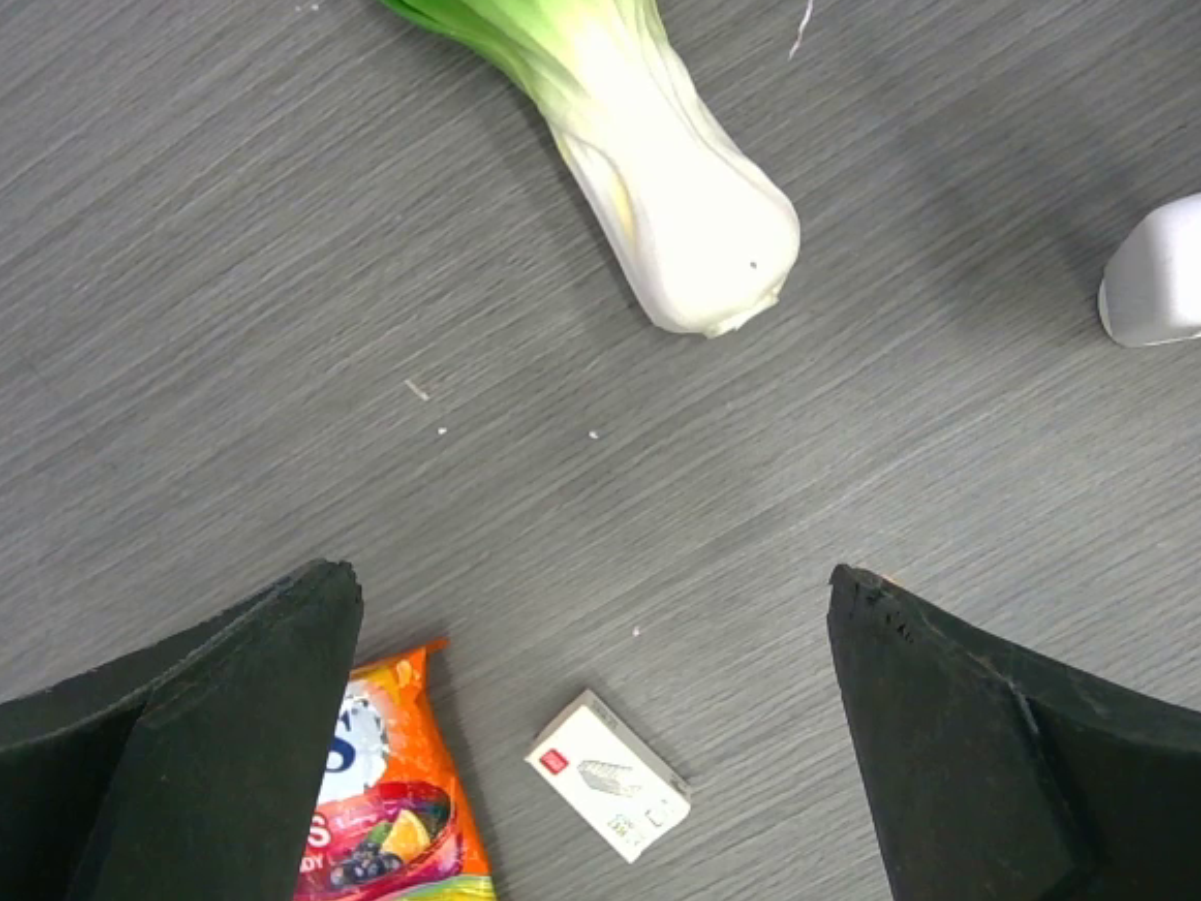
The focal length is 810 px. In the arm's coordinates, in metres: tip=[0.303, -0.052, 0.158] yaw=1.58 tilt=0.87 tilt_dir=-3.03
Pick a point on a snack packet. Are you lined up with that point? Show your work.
Snack packet: at (393, 891)
Where the gripper would land if it went straight down: (642, 528)
Error right in the picture ≈ -0.085 m
Error up in the picture ≈ -0.127 m
Picture right, in the arm's axes = (cos(yaw), sin(yaw)) = (cos(1.58), sin(1.58)) = (-0.009, 1.000)
Picture up, in the arm's axes = (-sin(yaw), cos(yaw)) = (-1.000, -0.009)
Move = error right × picture right + error up × picture up = -0.085 × (-0.009, 1.000) + (-0.127) × (-1.000, -0.009) = (0.128, -0.084) m
Target = tip + move = (0.303, -0.052) + (0.128, -0.084) = (0.431, -0.136) m
Length of the move = √(0.128² + (-0.084)²) = 0.153 m
Lined up (within 0.02 m)? 0.153 ≥ 0.02, so no
